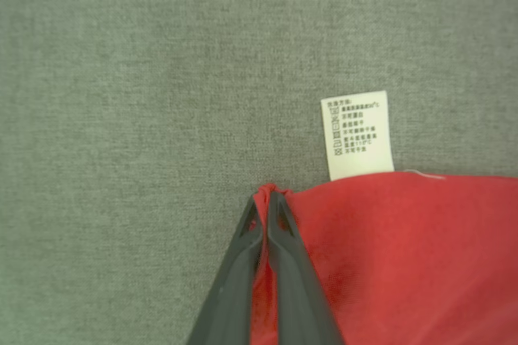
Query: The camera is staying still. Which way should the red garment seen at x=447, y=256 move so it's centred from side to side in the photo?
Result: left
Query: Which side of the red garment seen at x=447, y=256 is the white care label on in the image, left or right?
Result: left
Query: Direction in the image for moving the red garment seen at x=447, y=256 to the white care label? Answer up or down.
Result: up
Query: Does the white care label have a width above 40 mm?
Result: no
